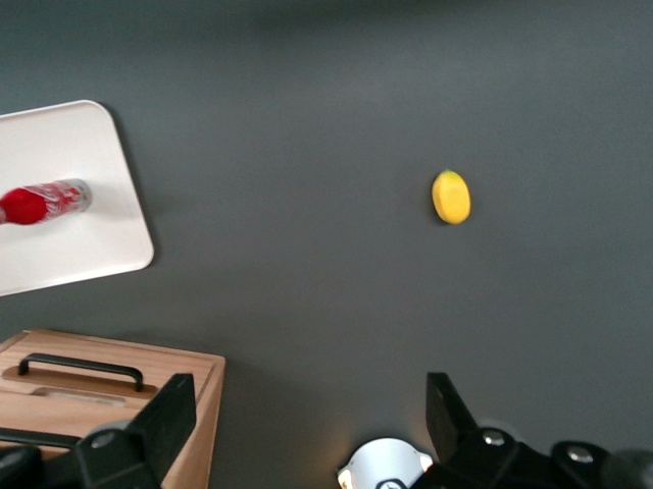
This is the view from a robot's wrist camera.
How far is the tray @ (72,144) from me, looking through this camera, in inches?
23.1in

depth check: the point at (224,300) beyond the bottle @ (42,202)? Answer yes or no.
Yes

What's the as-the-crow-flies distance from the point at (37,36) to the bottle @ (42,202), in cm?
27.0cm

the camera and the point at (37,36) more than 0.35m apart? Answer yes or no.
Yes

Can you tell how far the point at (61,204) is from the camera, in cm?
52.1cm

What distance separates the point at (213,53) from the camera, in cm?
57.1cm

